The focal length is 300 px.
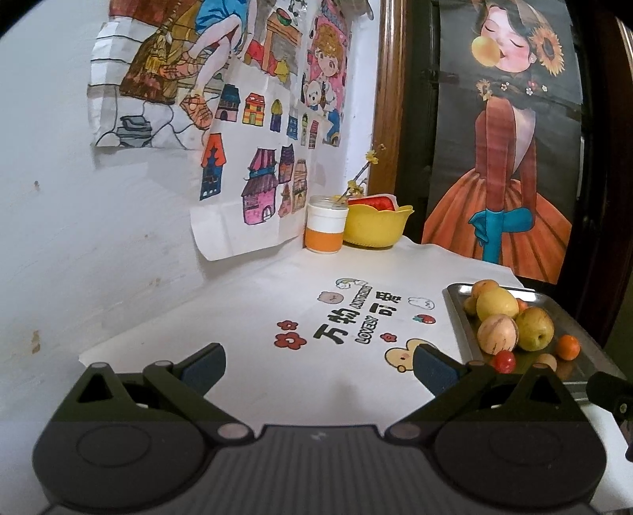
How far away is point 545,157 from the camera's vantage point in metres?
0.752

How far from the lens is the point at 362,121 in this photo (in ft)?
2.453

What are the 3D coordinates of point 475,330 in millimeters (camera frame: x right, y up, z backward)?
(196, -70, -327)

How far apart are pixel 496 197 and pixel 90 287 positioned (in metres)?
1.088

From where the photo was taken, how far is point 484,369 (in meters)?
0.088

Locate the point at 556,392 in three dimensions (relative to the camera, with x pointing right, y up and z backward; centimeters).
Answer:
(7.6, -3.7, -6.5)

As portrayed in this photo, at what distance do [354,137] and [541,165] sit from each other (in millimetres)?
689

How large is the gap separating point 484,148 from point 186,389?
107.4 centimetres

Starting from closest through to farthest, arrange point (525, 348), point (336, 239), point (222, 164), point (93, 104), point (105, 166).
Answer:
point (93, 104) → point (105, 166) → point (525, 348) → point (222, 164) → point (336, 239)

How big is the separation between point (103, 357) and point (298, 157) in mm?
439

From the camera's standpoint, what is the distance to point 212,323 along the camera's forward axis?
11.30 inches

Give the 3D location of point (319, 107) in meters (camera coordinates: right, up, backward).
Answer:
(0.000, 0.352, -0.547)

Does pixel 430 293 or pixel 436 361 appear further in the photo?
pixel 430 293

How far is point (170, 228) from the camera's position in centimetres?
28.0

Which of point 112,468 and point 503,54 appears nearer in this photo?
point 112,468

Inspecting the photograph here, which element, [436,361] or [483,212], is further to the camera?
[483,212]

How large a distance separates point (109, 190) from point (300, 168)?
374mm

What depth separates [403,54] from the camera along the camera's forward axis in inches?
25.31

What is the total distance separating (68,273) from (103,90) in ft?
0.499

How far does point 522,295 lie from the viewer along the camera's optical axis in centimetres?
42.4

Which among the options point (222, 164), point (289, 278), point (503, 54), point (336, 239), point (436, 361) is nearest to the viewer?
point (436, 361)

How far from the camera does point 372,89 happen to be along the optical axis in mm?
706

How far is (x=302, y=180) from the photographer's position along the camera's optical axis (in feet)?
1.761
